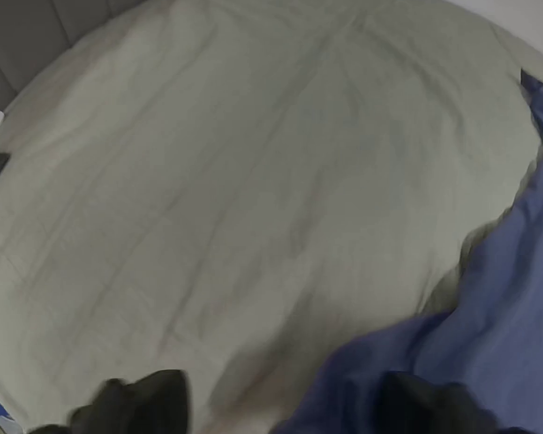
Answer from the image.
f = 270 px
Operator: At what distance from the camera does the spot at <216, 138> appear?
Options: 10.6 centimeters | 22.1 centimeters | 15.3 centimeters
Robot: 22.1 centimeters
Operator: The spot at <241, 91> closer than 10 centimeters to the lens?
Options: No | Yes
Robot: No
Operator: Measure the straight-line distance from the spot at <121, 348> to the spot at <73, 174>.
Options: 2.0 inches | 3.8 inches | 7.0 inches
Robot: 7.0 inches
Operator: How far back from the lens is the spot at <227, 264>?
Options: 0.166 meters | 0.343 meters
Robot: 0.166 meters
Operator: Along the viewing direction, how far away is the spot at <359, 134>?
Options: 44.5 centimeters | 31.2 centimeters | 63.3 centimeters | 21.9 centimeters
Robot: 21.9 centimeters
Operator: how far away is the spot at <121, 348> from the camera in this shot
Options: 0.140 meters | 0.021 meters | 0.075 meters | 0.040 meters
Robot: 0.140 meters
